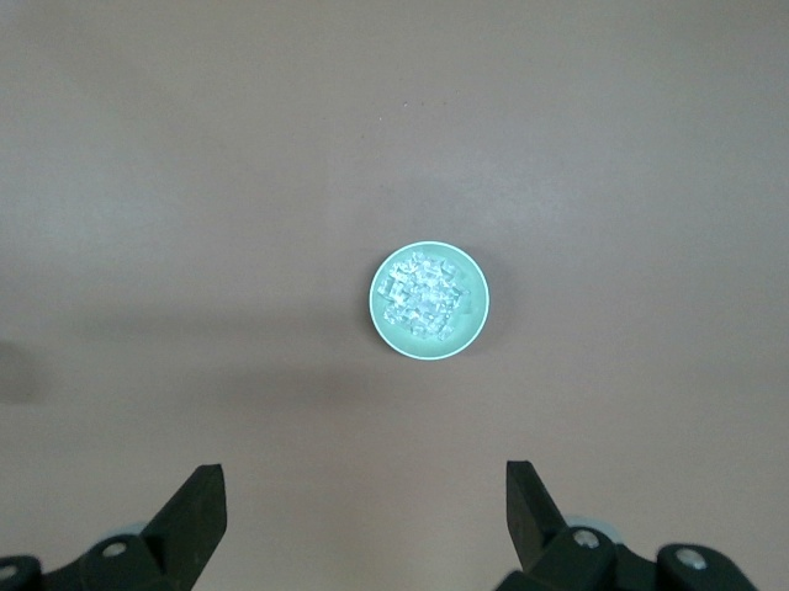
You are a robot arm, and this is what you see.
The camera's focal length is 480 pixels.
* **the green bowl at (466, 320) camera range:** 56.0 centimetres
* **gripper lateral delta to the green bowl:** right: 9.6 centimetres
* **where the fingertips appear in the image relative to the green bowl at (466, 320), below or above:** below
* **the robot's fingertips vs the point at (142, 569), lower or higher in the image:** higher
